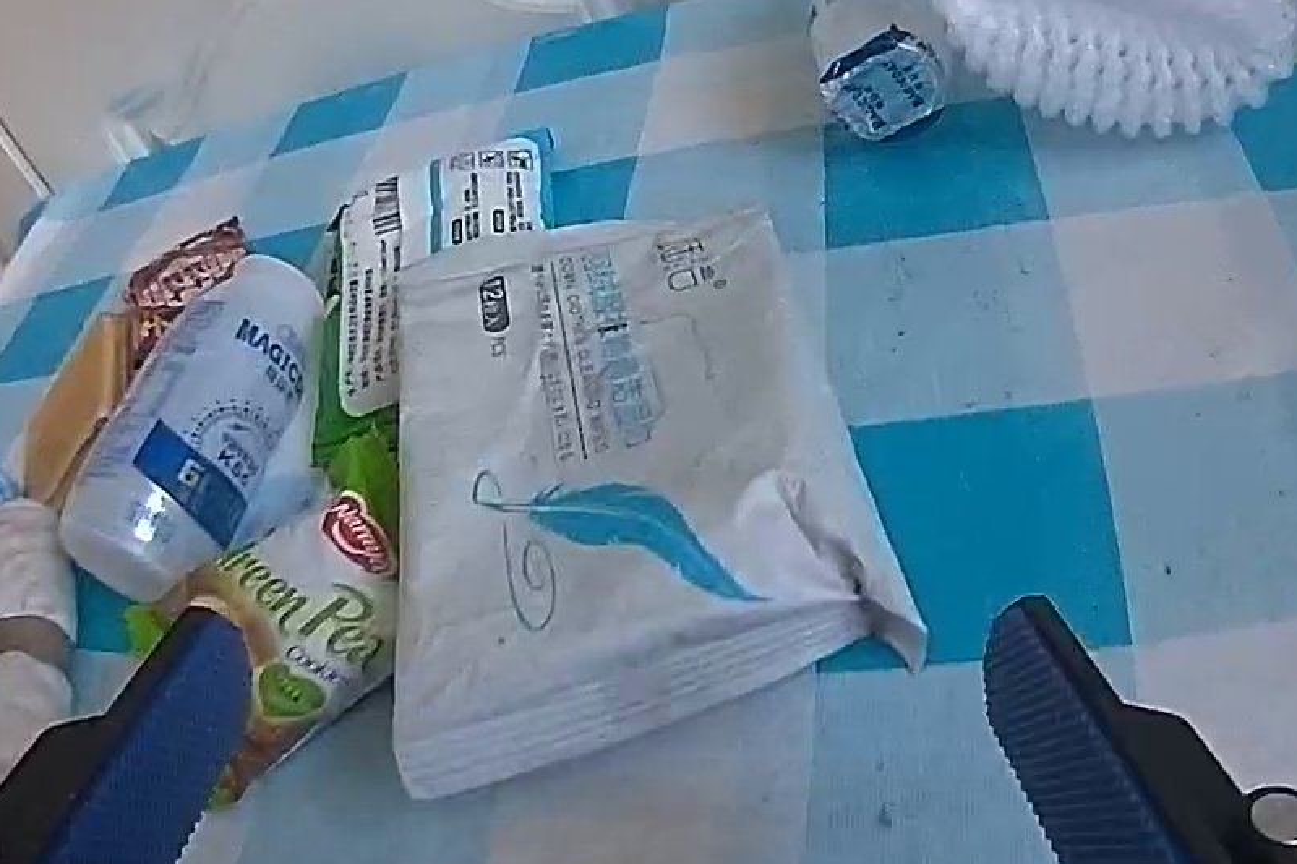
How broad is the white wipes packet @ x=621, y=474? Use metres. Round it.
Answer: 0.09 metres
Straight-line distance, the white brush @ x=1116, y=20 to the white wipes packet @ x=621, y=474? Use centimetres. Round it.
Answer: 16 centimetres
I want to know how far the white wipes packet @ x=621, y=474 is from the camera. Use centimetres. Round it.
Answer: 18 centimetres
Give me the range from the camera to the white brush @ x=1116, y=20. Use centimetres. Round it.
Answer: 21 centimetres
